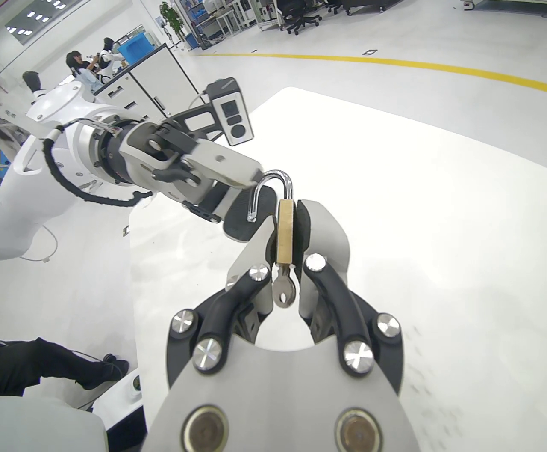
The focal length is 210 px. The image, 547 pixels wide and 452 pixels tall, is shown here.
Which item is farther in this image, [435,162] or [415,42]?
[415,42]

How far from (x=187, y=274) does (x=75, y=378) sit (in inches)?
48.76

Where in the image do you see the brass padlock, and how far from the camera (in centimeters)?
(284,233), 10.9 centimeters

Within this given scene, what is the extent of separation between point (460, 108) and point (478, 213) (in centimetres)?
149.9

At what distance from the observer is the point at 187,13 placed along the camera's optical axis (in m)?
4.37

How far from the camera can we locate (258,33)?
4.78 meters

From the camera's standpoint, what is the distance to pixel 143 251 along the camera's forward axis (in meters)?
0.46

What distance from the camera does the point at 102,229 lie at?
214.4cm

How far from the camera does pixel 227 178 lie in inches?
6.01

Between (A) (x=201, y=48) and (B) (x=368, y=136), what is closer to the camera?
(B) (x=368, y=136)

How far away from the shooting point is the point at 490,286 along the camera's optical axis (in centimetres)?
18.0

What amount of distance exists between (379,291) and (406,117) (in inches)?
61.36

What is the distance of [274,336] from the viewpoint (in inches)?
9.40

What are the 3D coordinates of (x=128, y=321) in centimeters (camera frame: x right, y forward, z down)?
(-96.1, 126.4, 70.6)

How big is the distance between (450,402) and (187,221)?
47.3cm

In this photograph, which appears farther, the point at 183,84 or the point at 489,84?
the point at 183,84

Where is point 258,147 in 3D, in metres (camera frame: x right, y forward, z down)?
(-0.039, 0.493, -0.161)

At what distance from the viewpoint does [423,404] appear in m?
0.15
